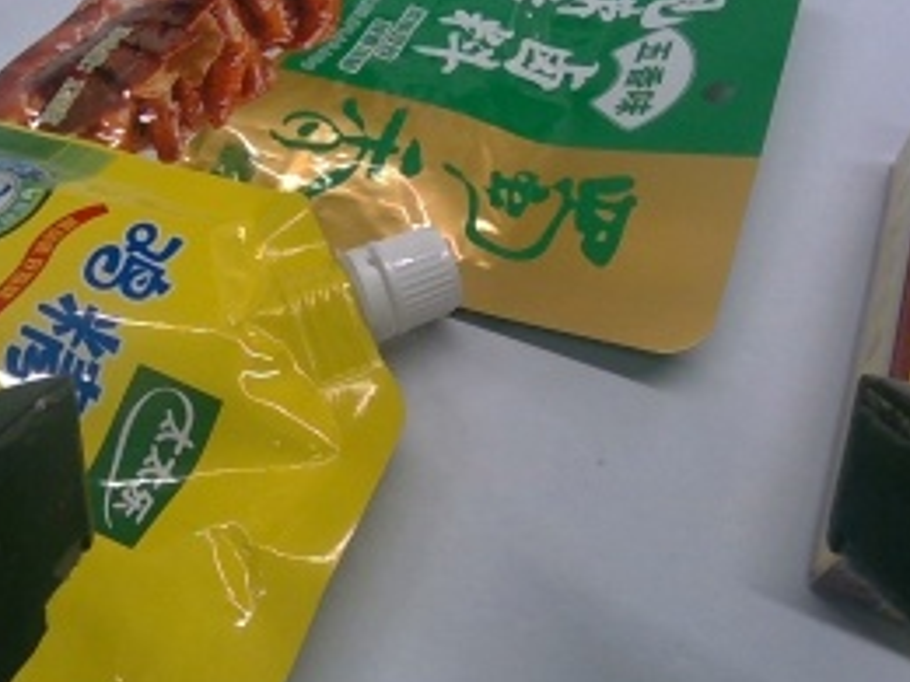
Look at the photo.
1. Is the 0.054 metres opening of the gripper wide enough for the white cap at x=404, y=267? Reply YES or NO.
YES
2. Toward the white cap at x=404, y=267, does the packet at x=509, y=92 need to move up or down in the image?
down
